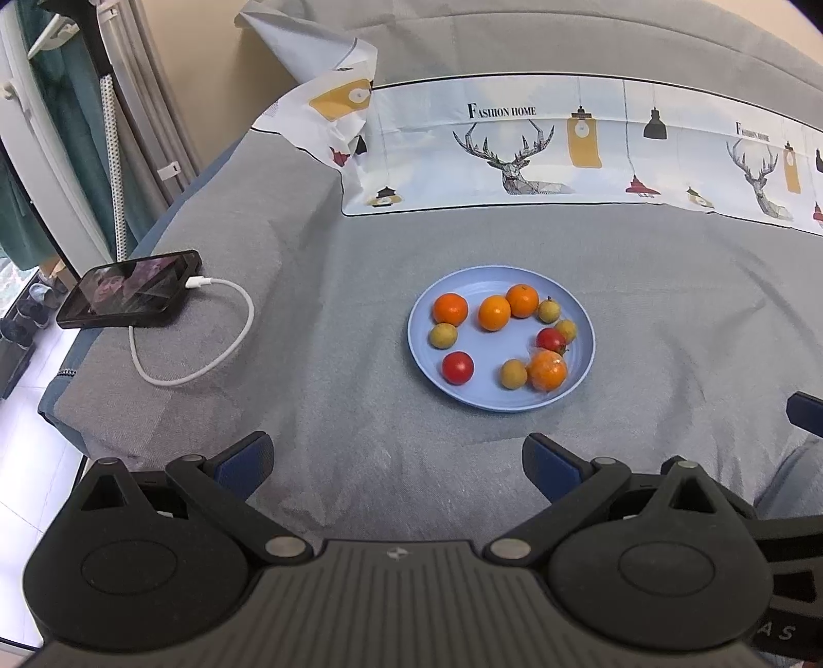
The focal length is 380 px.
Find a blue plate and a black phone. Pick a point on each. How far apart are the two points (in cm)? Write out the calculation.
Blue plate: pixel (489, 349), depth ~ 39.4 cm
Black phone: pixel (144, 291), depth ~ 26.0 cm
Difference in the image plane ~ 30.7 cm
Depth difference = 39.4 - 26.0 = 13.4 cm
Distance = sqrt(difference in the image plane**2 + depth difference**2) = sqrt(30.7**2 + 13.4**2) = 33.5 cm
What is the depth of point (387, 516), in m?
0.298
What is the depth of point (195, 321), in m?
0.268
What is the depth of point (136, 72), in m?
0.557
